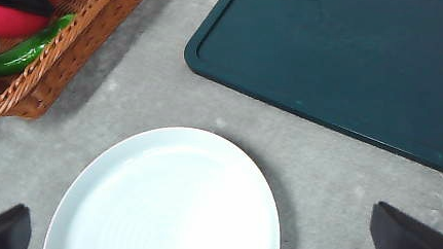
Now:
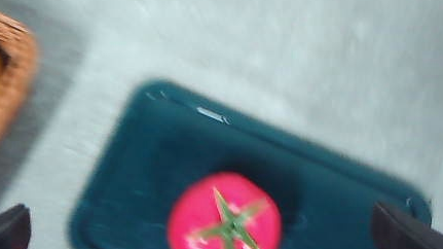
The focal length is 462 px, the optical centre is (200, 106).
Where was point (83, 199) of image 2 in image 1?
[202, 30]
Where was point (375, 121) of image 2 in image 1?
out of view
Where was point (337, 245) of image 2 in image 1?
out of view
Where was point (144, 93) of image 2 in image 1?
out of view
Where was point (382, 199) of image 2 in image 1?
out of view
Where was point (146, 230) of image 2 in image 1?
[253, 51]
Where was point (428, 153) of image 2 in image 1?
out of view
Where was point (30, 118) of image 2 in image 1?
out of view
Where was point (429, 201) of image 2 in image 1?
out of view
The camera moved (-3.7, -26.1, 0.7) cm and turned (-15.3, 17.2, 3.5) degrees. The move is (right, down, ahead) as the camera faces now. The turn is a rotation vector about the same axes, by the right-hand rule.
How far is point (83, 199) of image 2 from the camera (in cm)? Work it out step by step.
In image 1: (202, 30)
Lens distortion: small
Corrected for the turn = (202, 30) rotated by (15.3, -17.2, -3.5) degrees = (42, -110)
Parallax in y = -110 - 199 = -309 px
Pixels from centre = -110 - 106 = -216 px
Depth = (focal length * move down - pixels from centre * move ahead) / parallax = (462 * (-26.1) - (-216) * 0.7) / (-309) = (-12058.2 - (-151.2)) / (-309) = -11907 / (-309) = 38.5 cm
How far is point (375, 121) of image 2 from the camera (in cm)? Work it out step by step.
In image 1: out of view, so can't triangulate
Estimated depth: about 39.6 cm
